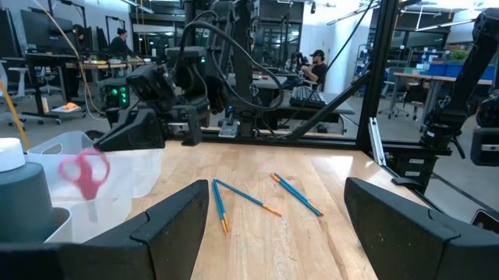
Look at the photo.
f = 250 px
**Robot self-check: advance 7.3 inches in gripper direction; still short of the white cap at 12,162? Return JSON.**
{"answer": false}

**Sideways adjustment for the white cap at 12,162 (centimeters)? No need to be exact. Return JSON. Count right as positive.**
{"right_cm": -21}

